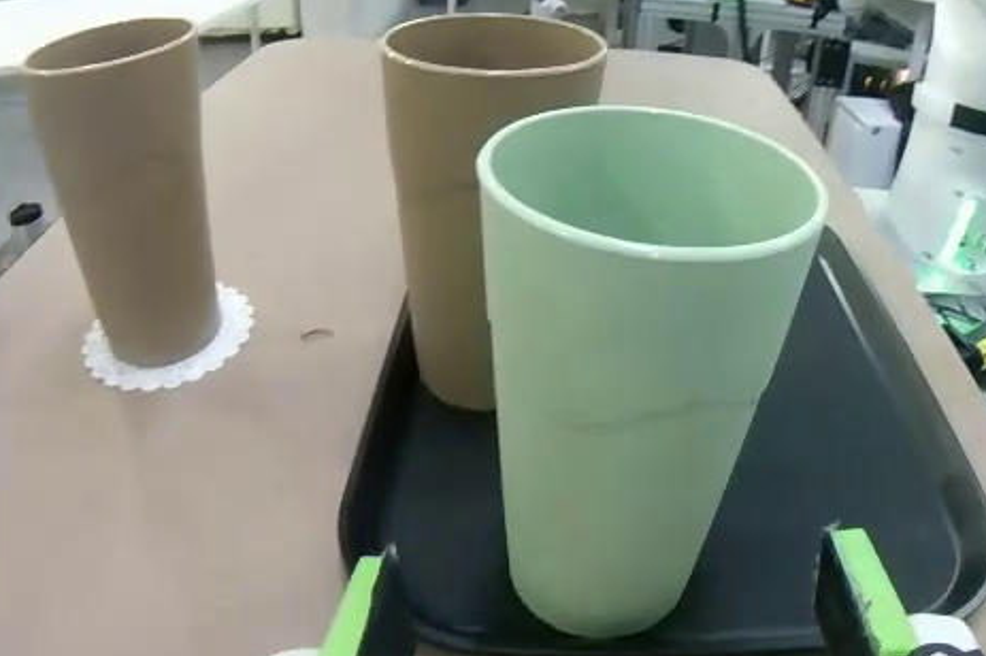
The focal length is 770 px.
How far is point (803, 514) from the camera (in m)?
0.300
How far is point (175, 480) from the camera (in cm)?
28.5
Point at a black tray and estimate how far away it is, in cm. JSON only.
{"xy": [852, 446], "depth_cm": 33.6}
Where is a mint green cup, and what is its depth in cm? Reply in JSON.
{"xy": [612, 209], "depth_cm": 23.0}
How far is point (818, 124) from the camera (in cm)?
241.6
